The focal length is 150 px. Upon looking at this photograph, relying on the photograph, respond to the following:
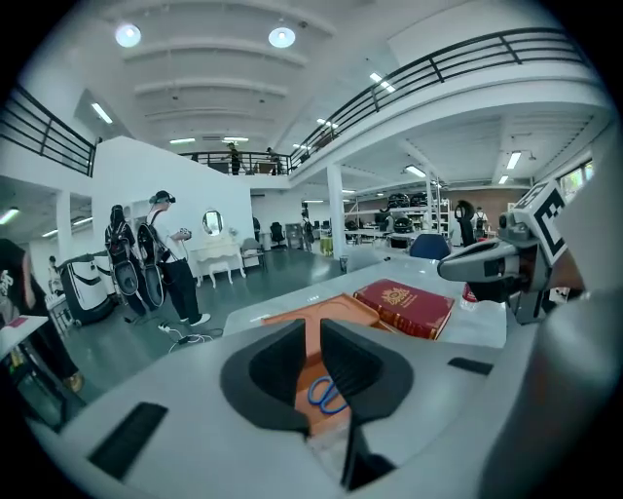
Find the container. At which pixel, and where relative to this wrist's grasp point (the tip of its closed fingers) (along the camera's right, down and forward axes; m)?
(333, 313), offset (0.045, 0.104, 0.232)

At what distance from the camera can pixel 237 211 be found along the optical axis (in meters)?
3.024

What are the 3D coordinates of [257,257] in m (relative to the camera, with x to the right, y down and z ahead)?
(-1.301, 0.201, 3.396)

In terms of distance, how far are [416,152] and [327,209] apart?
3.509 metres

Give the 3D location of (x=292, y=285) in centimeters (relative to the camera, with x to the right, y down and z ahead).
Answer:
(-32.7, 60.8, 244.6)

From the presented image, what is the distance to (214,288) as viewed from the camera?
7.657 ft

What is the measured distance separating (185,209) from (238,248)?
54.99 inches

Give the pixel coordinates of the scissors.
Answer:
(331,396)

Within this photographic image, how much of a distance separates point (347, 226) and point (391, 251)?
126.5 centimetres

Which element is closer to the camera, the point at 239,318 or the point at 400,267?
the point at 239,318

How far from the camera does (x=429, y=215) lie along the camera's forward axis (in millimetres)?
1794

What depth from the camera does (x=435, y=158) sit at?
2868mm

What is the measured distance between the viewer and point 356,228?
354.1cm

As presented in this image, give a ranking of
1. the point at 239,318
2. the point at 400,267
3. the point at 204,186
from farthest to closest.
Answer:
the point at 204,186, the point at 400,267, the point at 239,318

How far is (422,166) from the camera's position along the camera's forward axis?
3.212 metres

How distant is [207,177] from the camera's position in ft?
8.452

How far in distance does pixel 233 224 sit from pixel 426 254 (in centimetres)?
345.1

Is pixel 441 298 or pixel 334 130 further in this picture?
pixel 334 130

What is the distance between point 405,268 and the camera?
74.3cm
